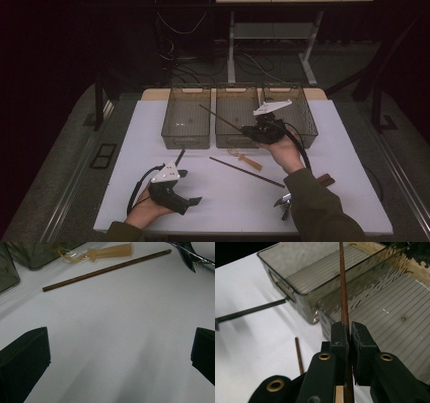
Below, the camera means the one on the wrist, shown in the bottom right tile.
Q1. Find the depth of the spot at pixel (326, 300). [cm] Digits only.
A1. 20.2

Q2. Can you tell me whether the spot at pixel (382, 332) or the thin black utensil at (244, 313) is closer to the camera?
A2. spot at pixel (382, 332)

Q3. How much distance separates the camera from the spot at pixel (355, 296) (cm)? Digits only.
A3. 24.6

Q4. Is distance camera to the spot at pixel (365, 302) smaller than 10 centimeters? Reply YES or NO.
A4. NO

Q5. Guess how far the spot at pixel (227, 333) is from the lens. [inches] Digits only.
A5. 10.8

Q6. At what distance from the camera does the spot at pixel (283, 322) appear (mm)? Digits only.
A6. 275

